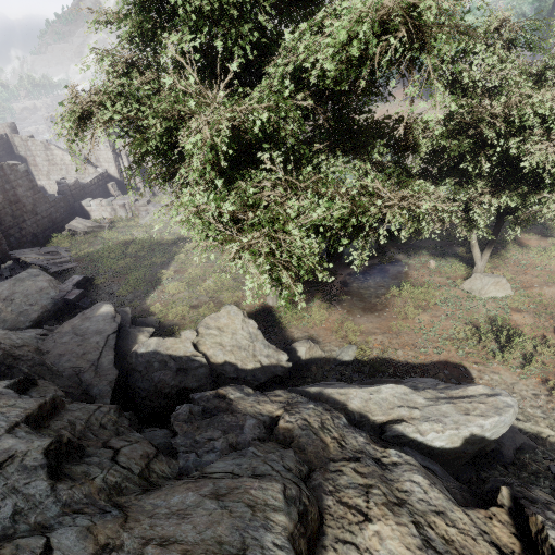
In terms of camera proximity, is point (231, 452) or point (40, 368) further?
point (40, 368)

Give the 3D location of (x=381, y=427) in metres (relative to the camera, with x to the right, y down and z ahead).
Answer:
(2.07, 3.04, 6.97)

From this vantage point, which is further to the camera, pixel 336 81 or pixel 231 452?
pixel 336 81

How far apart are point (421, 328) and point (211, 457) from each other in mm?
10194

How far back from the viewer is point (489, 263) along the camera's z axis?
15.9 m

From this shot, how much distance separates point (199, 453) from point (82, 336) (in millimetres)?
9443

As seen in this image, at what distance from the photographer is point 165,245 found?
23337 millimetres

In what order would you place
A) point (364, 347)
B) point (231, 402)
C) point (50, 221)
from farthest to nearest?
point (50, 221), point (364, 347), point (231, 402)

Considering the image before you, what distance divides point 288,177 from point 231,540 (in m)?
6.61

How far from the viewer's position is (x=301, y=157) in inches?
402

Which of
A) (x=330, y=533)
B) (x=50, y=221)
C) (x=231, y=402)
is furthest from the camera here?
(x=50, y=221)

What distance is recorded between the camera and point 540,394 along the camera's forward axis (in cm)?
1004

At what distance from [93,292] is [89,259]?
5146 mm

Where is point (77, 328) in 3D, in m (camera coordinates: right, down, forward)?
(-7.91, 2.03, 13.06)

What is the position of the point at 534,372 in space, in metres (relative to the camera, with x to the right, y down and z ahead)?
(7.56, 2.87, 10.73)

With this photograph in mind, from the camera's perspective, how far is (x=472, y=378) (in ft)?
35.4

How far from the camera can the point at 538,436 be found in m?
8.96

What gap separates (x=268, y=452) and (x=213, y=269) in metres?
14.9

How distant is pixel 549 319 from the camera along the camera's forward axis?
12.7 meters

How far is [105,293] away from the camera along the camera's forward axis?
60.8 feet

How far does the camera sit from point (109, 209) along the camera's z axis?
3074 centimetres

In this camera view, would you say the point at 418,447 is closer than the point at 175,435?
No

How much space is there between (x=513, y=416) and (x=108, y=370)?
10510mm
